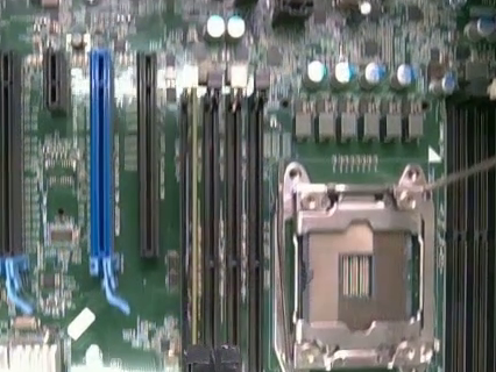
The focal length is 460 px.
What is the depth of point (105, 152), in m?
0.202
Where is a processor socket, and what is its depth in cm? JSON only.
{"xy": [358, 280], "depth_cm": 21.0}
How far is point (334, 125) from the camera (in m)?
0.208
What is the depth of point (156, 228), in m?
0.205
